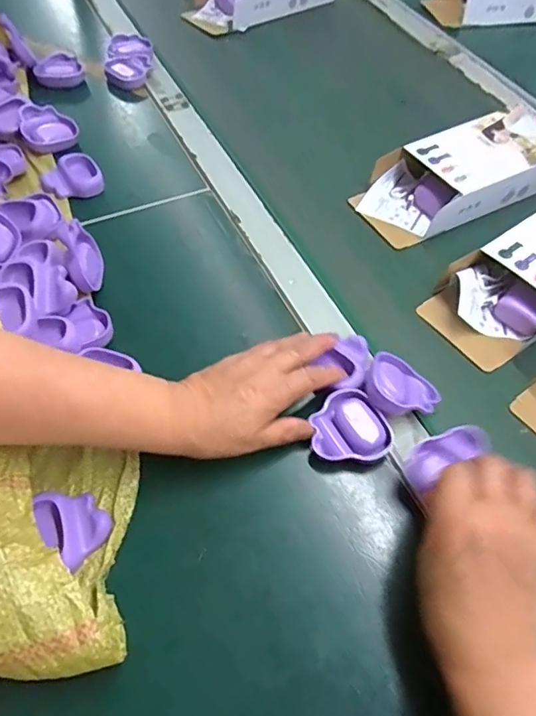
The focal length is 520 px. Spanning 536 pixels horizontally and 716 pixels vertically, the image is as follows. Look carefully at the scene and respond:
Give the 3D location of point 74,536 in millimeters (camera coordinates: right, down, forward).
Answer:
(-136, 126, 362)

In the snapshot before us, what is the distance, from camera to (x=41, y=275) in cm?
45.9

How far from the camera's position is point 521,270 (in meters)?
0.468

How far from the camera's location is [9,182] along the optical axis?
577 mm

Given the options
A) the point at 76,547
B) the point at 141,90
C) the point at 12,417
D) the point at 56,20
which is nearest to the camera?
the point at 12,417

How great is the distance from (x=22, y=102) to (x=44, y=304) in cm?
32.0

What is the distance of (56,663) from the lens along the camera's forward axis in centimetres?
28.9

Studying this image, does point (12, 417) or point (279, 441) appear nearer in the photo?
point (12, 417)

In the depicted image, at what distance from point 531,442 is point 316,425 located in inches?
7.18

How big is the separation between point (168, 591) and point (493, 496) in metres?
0.231

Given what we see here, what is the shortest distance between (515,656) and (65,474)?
1.058 ft

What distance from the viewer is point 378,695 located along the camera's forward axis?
0.317 metres

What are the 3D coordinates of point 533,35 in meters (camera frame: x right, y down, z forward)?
(0.434, -0.526, 0.868)

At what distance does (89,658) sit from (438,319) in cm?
39.7

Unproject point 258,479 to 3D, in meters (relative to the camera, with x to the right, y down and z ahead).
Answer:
(-0.008, 0.096, 0.406)

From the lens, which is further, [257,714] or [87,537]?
[87,537]

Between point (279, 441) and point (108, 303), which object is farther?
point (108, 303)

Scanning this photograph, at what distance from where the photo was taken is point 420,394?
0.430 metres

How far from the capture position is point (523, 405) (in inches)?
17.48

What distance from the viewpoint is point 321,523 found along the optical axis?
15.12 inches

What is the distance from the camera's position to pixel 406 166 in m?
0.608

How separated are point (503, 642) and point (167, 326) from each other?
349mm

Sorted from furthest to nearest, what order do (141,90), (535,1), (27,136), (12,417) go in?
(535,1)
(141,90)
(27,136)
(12,417)
